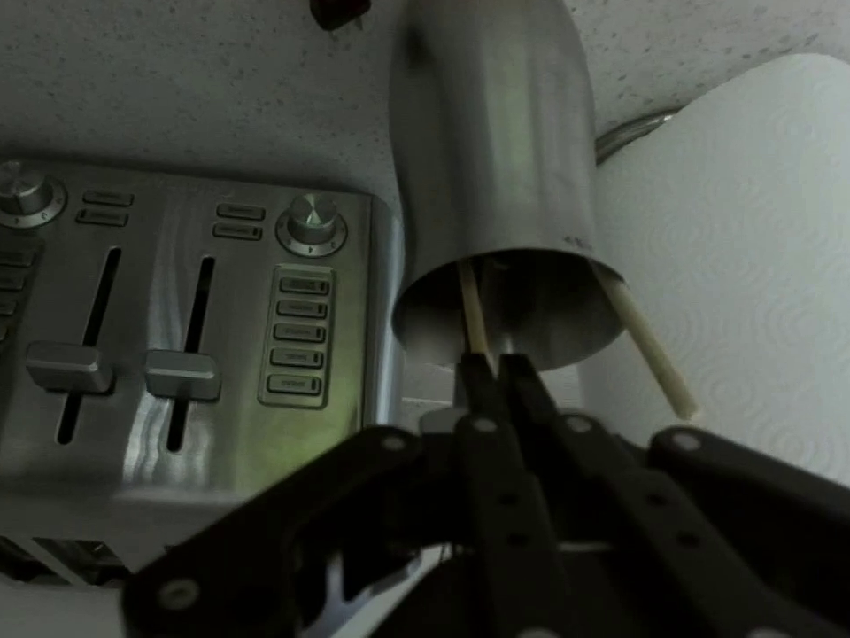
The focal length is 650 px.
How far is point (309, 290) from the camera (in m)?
0.330
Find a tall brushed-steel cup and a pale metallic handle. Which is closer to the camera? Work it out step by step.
Tall brushed-steel cup: pixel (490, 78), depth ≈ 24.3 cm
Pale metallic handle: pixel (68, 369), depth ≈ 27.1 cm
Depths: 24.3 < 27.1
Answer: tall brushed-steel cup
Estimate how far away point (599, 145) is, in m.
0.350
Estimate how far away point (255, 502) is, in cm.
10.3
